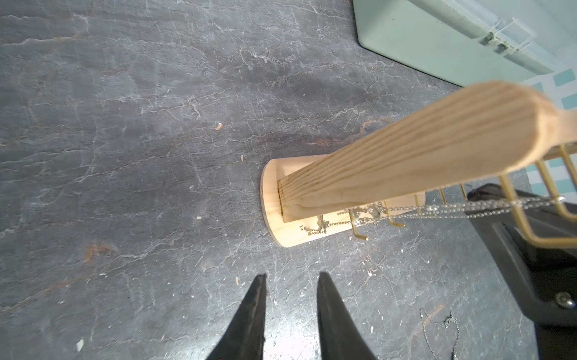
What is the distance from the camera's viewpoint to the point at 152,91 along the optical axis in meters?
0.20

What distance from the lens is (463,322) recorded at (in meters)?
0.29

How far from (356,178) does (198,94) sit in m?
0.19

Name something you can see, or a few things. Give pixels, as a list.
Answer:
- fine loose chain [450, 317]

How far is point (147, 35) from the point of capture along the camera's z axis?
205mm

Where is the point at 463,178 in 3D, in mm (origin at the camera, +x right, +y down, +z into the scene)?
(54, 1, 63)

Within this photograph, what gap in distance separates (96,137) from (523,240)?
304mm

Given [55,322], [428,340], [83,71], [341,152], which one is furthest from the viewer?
[428,340]

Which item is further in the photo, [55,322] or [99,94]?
[99,94]

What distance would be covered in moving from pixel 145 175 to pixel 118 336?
4.53 inches

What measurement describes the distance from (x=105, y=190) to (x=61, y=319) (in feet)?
0.28

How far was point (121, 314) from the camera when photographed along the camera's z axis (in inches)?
5.94

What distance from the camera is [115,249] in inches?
6.23

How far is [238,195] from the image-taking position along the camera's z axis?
0.20 metres

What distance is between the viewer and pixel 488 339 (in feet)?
0.99

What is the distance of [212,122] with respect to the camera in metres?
0.21

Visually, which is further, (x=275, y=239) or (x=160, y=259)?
(x=275, y=239)

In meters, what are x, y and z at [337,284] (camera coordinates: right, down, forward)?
(0.052, 0.116, 0.226)
